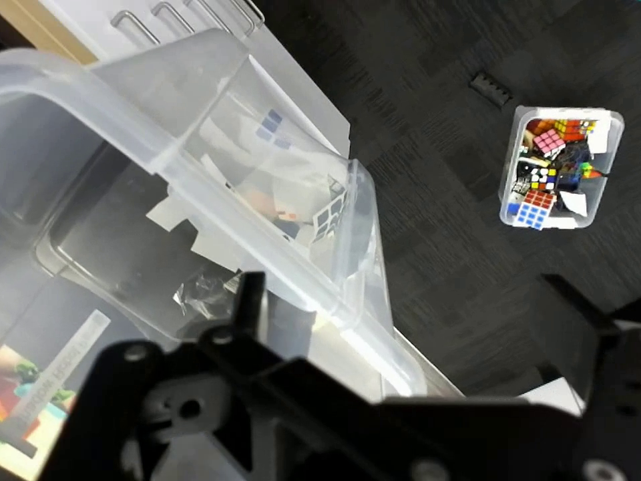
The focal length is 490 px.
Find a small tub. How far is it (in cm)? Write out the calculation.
Position in the image: (595, 190)
Edges: (547, 228), (571, 107)
Span in pixels = sqrt((571 - 547)^2 + (228 - 107)^2) = 123 px
Actual span ≈ 33.6 cm
Depth = focal length * actual span / span in pixels = 490 * 33.6 / 123 = 133.9 cm
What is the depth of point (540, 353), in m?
1.78
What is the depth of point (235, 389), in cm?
10.0
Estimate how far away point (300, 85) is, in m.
1.15
